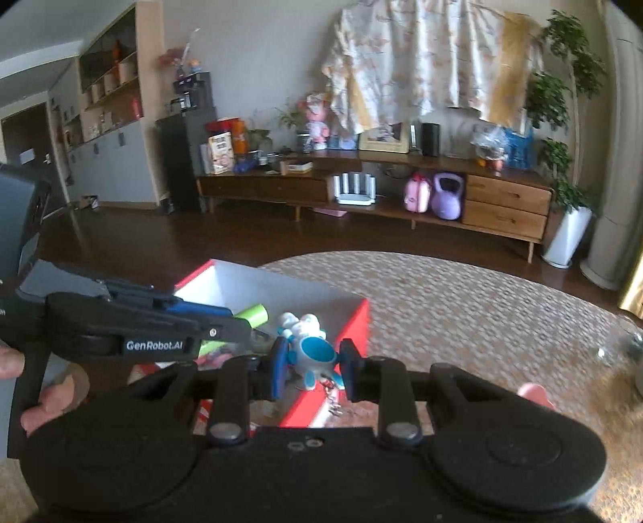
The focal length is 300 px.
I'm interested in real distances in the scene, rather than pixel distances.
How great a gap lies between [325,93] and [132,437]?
2085 millimetres

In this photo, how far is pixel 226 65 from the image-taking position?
1.957 meters

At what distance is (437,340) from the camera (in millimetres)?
441

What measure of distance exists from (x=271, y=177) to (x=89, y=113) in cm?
328.9

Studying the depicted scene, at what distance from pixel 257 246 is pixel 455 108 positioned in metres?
1.516

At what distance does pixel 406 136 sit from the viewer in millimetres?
1710

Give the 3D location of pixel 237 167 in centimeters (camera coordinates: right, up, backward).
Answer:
(-60.6, 81.5, -216.3)

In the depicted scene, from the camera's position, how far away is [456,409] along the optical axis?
61 mm

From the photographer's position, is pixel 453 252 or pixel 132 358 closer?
pixel 132 358

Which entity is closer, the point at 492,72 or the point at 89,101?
the point at 492,72

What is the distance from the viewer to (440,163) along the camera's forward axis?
1.567 metres

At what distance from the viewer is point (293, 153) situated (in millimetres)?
2019

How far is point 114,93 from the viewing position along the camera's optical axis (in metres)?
2.327

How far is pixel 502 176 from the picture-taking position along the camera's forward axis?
135.8cm

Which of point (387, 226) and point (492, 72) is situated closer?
point (492, 72)

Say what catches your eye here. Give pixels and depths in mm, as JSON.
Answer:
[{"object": "wooden sideboard", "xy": [506, 201], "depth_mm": 1358}]

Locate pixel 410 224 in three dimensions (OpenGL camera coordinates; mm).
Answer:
(641, 334, -1949)

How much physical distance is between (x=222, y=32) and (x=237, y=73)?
0.431 metres
